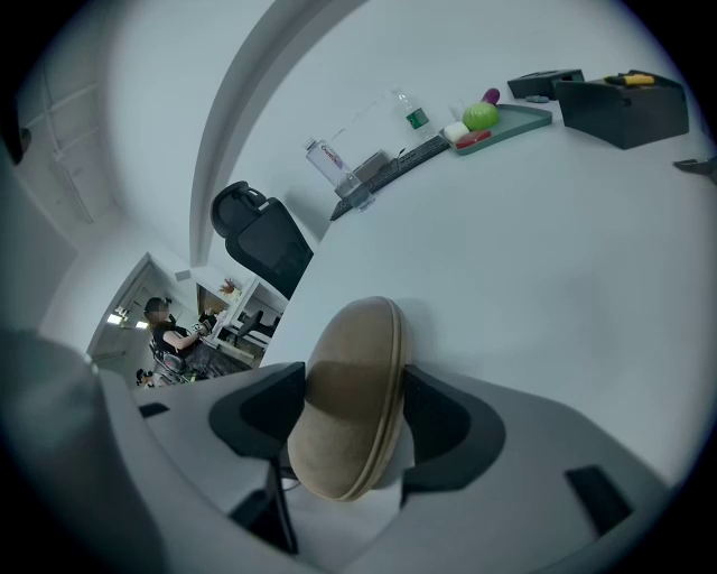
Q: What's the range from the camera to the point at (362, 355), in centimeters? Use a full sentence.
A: From where the picture was taken, the point at (362, 355) is about 9.5 cm away.
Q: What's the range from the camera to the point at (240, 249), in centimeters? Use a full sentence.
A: From where the picture was taken, the point at (240, 249) is about 52.8 cm away.
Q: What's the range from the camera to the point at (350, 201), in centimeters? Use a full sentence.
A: From where the picture was taken, the point at (350, 201) is about 43.4 cm away.
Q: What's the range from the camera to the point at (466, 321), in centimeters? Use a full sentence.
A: From where the picture was taken, the point at (466, 321) is about 12.0 cm away.
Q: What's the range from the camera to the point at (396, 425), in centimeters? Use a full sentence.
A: From where the picture was taken, the point at (396, 425) is about 7.5 cm away.
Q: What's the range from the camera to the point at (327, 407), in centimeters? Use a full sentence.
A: From where the picture was taken, the point at (327, 407) is about 8.4 cm away.
